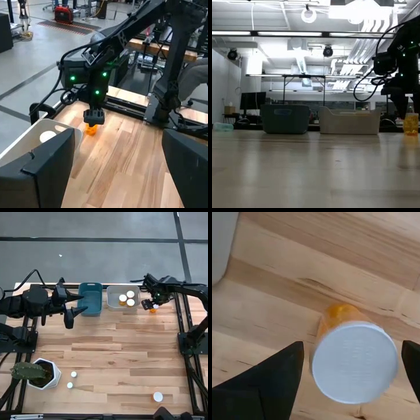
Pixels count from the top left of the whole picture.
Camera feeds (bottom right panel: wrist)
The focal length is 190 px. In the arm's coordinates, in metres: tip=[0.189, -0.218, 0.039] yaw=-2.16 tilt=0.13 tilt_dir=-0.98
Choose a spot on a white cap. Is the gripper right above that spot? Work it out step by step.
White cap: pixel (355, 360)
Going straight down, the gripper lands at: (355, 347)
Offset right in the image: about -0.003 m
Offset up in the image: about 0.001 m
Image right, in the arm's axes = (cos(yaw), sin(yaw)) = (cos(-2.16), sin(-2.16)) = (-0.556, -0.831)
Image up, in the arm's axes = (-sin(yaw), cos(yaw)) = (0.831, -0.556)
Move = offset right * image right + offset up * image up = -0.003 * (-0.556, -0.831) + 0.001 * (0.831, -0.556) = (0.002, 0.002) m
Target = tip + move = (0.189, -0.218) + (0.002, 0.002) = (0.191, -0.216) m
Length of the move = sqrt(0.002^2 + 0.002^2) = 0.003 m
Lined up (within 0.02 m)? 0.003 < 0.02, so yes
